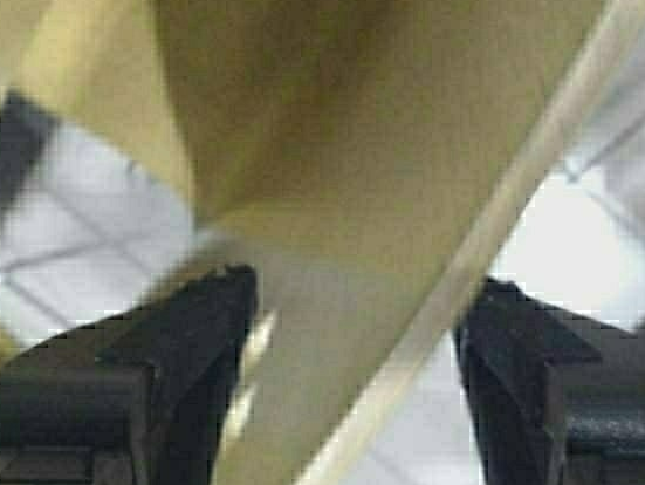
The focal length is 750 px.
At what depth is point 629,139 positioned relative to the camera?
0.896 meters

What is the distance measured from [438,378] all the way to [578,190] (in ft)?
1.236

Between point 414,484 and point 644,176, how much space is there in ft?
2.164

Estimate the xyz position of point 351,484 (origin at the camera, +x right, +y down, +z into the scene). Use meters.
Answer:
(0.051, 0.422, 1.321)

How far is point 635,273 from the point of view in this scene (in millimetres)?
973

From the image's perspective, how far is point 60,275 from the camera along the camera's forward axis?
1.166 metres

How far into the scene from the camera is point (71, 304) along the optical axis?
1.137 meters

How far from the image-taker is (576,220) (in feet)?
3.163

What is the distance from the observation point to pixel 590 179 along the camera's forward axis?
93.3 cm

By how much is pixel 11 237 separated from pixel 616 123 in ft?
2.964

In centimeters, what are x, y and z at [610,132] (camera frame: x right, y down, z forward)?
(34.9, -13.3, 89.9)

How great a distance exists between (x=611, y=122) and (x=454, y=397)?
486 mm

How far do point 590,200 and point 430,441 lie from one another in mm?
493

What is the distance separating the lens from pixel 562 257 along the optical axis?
99.4 cm

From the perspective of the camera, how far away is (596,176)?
92.9 centimetres

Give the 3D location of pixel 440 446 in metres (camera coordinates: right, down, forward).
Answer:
(0.191, 0.331, 1.218)

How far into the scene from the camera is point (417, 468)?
4.123 ft
